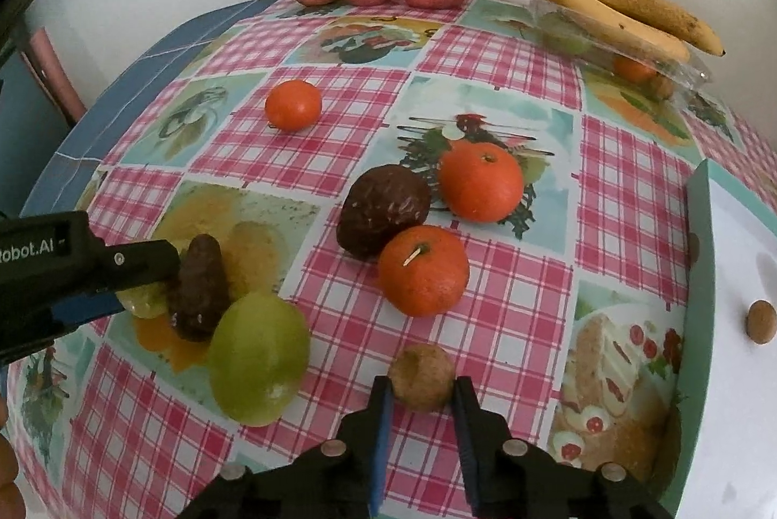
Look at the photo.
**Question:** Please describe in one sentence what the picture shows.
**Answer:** Dark robotic grippers reach over a table covered with a pink and white checked, food-patterned cloth, on which various fruits and a tray have been placed.

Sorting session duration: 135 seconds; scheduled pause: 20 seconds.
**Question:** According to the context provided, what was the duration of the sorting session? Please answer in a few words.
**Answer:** 135 seconds

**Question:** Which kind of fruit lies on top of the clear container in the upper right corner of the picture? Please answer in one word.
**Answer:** Bananas

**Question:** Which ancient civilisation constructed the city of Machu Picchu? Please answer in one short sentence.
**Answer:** Machu Picchu was constructed by the Inca civilisation.

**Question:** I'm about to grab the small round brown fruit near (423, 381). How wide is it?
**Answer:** 0.024 metres

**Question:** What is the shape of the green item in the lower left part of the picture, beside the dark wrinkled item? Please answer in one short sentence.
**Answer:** The green item is oval.

